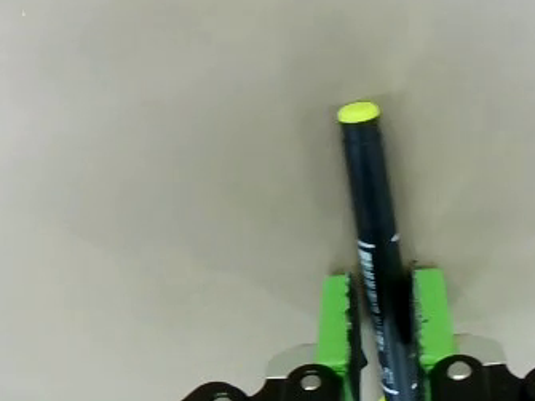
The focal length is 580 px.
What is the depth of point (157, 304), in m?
0.169
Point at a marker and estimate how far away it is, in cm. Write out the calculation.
Location: (385, 275)
Edge pixels: (366, 291), (409, 284)
Span in the image = √((409 − 366)² + (291 − 284)²) = 44 px
True span ≈ 1.2 cm
Distance = focal length × true span / span in the image = 580 × 1.2 / 44 = 15.8 cm
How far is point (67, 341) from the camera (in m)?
0.179
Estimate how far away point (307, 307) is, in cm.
16.5
